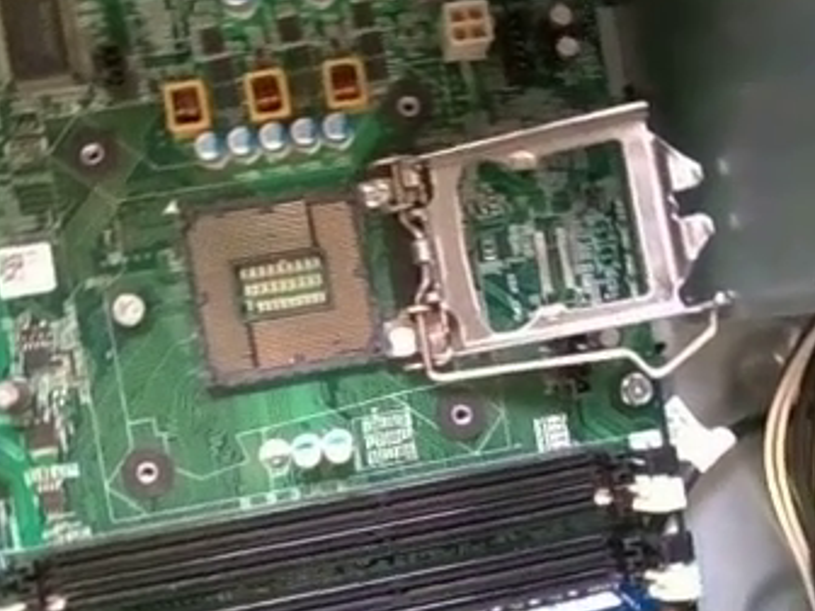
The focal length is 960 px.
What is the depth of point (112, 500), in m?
0.222
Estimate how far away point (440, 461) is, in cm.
22.9
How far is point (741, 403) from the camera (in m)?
0.245
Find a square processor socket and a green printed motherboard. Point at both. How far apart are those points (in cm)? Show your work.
Square processor socket: at (282, 284), depth ≈ 22.5 cm
Green printed motherboard: at (54, 401), depth ≈ 22.1 cm
Difference across the image ≈ 5.9 cm
Depth difference = 22.5 − 22.1 = 0.4 cm
Distance = √(difference across the image² + depth difference²) = √(5.9² + 0.4²) = 5.9 cm
